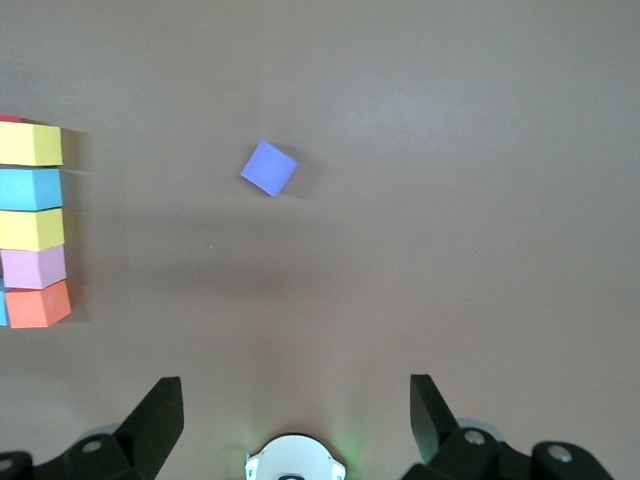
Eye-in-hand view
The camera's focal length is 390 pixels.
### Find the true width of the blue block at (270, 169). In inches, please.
About 2.5 in across.

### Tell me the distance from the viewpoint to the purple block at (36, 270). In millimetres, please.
The depth is 601 mm.

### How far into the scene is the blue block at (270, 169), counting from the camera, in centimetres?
It's about 56.5 cm away.

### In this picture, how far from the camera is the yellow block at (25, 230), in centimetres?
58.6 cm, roughly.

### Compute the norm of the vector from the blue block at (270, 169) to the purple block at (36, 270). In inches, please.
Straight line: 15.9 in.

